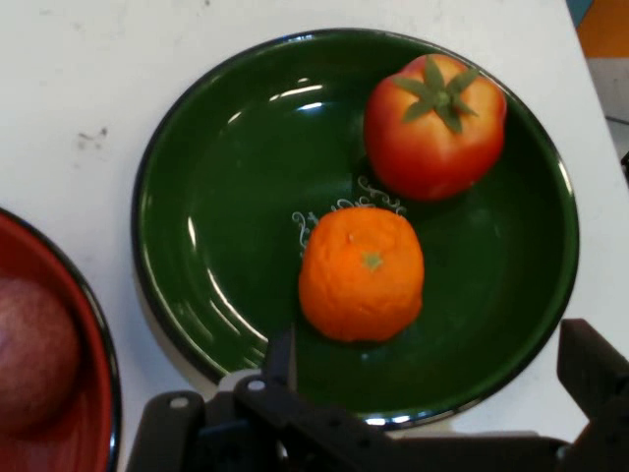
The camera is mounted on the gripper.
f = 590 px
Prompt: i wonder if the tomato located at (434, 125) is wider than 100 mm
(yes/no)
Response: no

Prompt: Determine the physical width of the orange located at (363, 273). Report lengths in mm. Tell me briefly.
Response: From the image, the width of the orange located at (363, 273) is estimated at 58 mm.

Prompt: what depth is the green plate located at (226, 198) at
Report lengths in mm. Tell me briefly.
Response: In camera coordinates, the green plate located at (226, 198) has a depth of 335 mm.

